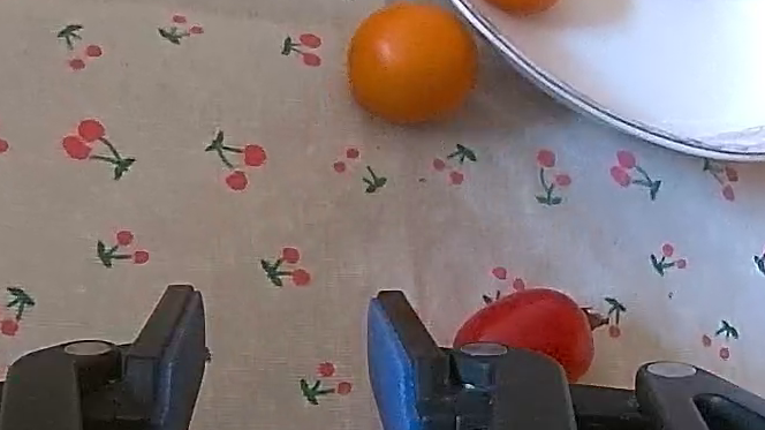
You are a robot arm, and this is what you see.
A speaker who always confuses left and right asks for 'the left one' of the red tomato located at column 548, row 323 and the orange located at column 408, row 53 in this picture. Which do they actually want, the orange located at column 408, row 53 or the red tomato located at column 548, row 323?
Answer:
The red tomato.
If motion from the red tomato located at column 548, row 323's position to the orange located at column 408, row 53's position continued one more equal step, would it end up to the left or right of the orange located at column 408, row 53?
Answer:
Left.
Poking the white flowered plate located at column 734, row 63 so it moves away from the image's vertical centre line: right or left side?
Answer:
Left.
